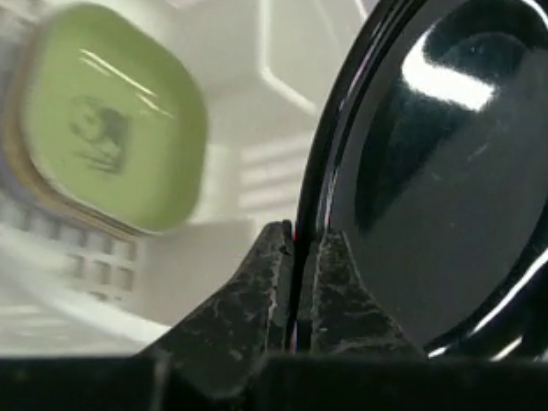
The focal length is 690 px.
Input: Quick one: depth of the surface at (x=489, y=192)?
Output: 0.215m.
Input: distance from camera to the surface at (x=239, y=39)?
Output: 0.548m.
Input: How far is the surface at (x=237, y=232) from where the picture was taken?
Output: 0.542m.
